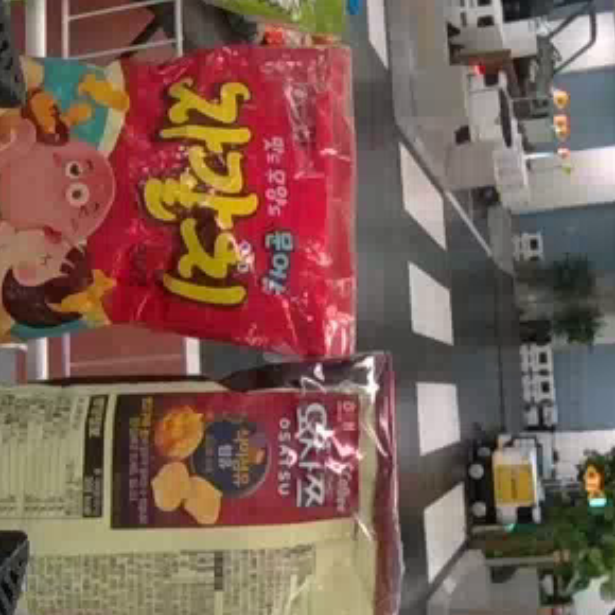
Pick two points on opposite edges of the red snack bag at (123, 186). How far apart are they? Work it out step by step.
True size ≈ 13.2 cm
Opposite edges: (119, 62), (129, 321)
Size in pixels = √((129 − 119)² + (321 − 62)²) = 259 px
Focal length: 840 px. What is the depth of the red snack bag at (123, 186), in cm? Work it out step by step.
Depth = focal length × true size ÷ size in pixels = 840 × 13.2 ÷ 259 = 42.8 cm
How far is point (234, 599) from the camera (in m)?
0.388
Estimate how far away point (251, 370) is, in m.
0.403
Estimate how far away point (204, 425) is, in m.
0.387
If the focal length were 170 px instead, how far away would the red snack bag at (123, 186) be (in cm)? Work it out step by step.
Depth = focal length × true size ÷ size in pixels = 170 × 13.2 ÷ 259 = 8.7 cm
